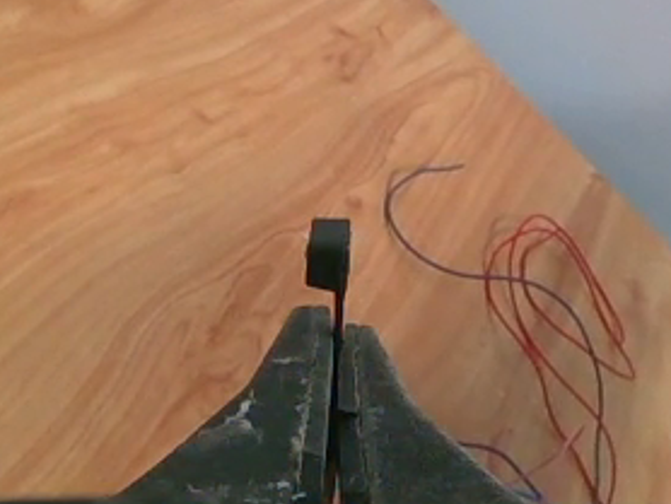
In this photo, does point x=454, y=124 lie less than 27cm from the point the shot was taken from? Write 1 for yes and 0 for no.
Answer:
0
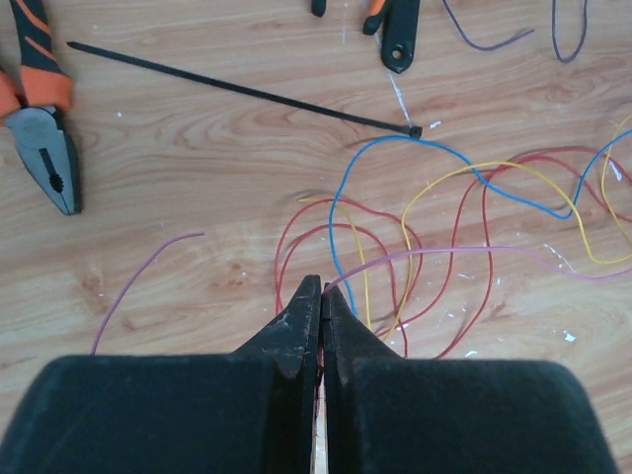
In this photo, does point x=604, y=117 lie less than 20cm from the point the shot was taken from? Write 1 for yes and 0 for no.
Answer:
0
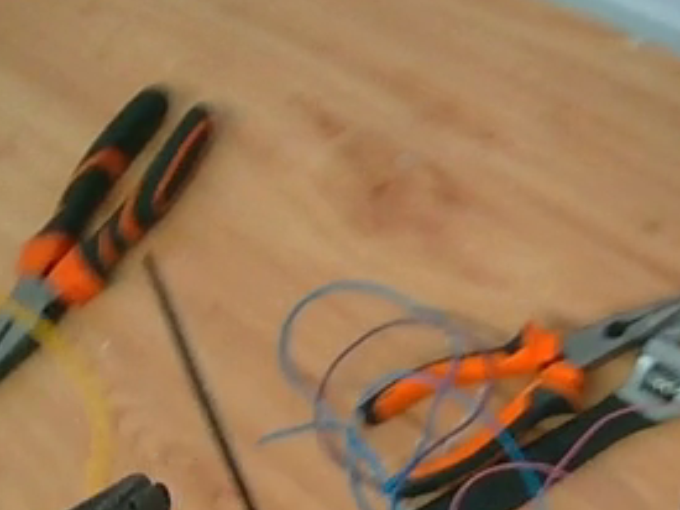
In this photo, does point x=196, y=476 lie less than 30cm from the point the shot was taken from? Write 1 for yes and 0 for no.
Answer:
0
